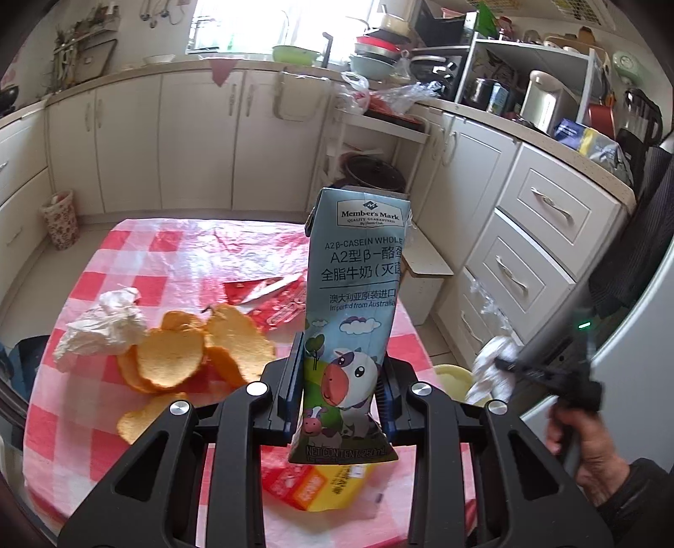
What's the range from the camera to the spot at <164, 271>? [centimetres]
31.4
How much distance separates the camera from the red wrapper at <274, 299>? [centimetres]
31.8
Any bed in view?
no
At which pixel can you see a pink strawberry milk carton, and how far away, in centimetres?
not in this picture
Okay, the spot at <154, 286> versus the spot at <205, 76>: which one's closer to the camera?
spot at <154, 286>
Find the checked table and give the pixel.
<139, 253>
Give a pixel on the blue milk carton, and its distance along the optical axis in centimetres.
<358, 274>, 9.4 centimeters
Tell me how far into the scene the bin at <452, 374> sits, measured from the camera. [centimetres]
50.9
